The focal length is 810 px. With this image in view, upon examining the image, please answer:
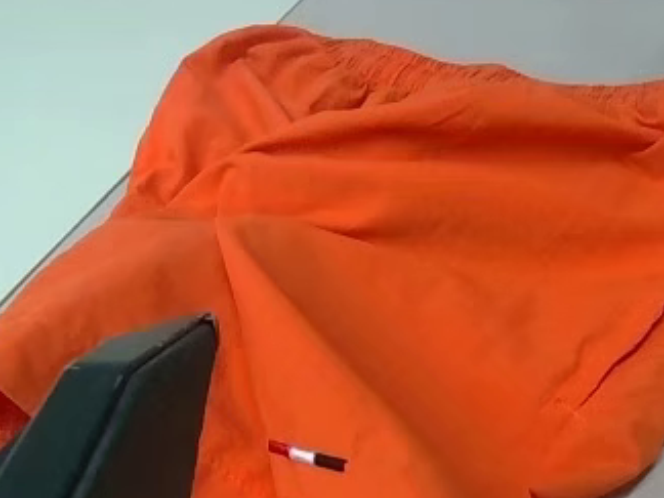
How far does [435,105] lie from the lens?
0.30 metres

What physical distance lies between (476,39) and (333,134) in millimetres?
151

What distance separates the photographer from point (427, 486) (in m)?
0.19

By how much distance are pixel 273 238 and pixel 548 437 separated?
11.2cm

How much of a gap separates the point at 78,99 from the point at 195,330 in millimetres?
418

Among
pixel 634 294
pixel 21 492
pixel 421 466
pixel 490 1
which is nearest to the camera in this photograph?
pixel 21 492

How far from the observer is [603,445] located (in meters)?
0.22

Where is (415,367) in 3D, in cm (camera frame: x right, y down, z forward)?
(2.6, 3.7, 24.5)

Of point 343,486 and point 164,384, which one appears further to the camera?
point 343,486

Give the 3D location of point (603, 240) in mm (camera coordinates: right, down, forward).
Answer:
(95, -3, 276)

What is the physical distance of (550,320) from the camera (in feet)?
0.85

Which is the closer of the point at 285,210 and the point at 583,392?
the point at 583,392

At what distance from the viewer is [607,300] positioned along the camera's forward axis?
262 mm

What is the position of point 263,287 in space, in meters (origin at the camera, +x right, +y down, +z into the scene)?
(-0.020, 0.012, 0.246)

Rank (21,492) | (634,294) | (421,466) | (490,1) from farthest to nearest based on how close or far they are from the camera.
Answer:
(490,1) > (634,294) > (421,466) > (21,492)

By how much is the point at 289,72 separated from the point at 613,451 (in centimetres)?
25.2

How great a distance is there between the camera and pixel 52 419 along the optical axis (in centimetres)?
7.3

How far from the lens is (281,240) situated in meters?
0.28

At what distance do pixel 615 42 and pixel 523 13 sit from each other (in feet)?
0.20

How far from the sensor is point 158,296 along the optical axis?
0.25m

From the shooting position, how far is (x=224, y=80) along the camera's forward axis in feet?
1.32

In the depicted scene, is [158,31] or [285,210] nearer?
[285,210]
